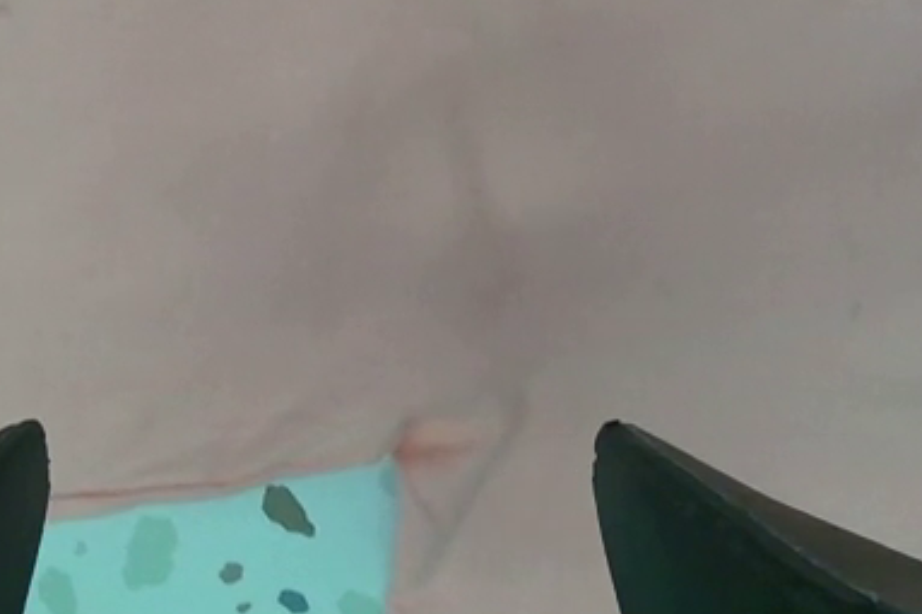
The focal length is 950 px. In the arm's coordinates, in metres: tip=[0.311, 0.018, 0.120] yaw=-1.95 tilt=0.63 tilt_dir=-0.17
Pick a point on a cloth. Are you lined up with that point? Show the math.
Cloth: pixel (225, 111)
Where the gripper would land if it went straight down: (383, 294)
Error right in the image: about -0.043 m
Error up in the image: about 0.048 m
Image right, in the arm's axes = (cos(yaw), sin(yaw)) = (cos(-1.95), sin(-1.95)) = (-0.370, -0.929)
Image up, in the arm's axes = (-sin(yaw), cos(yaw)) = (0.929, -0.370)
Move = error right * image right + error up * image up = -0.043 * (-0.370, -0.929) + 0.048 * (0.929, -0.370) = (0.061, 0.022) m
Target = tip + move = (0.311, 0.018) + (0.061, 0.022) = (0.372, 0.040) m
Length of the move = sqrt(0.061^2 + 0.022^2) = 0.065 m
Lined up (within 0.02 m)? 0.065 >= 0.02, so no
